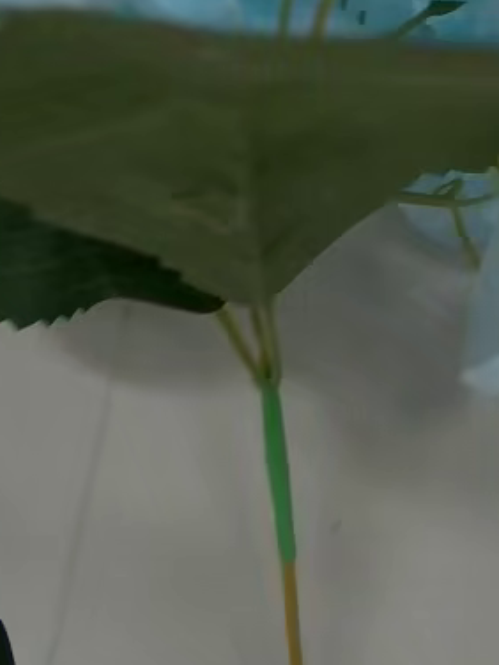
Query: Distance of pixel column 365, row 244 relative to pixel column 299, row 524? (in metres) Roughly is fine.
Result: Around 0.08 m
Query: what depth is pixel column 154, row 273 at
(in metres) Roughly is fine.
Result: Around 0.15 m
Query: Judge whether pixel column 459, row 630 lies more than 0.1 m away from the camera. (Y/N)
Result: Y
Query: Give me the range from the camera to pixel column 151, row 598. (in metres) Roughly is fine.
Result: Around 0.20 m
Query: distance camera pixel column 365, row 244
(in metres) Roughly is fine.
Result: Around 0.17 m
